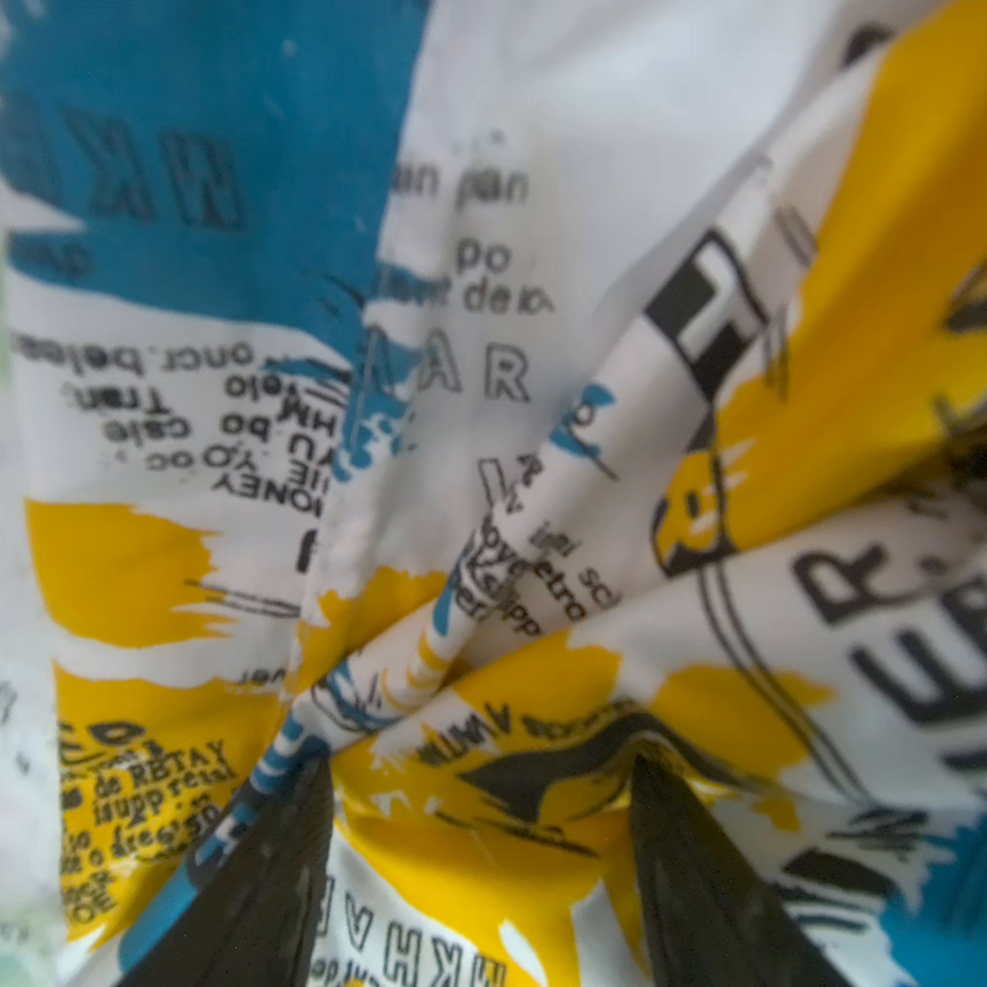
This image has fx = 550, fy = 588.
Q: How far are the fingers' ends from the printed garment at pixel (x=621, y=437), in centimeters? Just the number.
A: 6.5
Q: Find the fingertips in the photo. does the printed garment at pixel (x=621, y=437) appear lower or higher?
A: higher
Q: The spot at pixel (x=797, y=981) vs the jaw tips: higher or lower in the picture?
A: lower
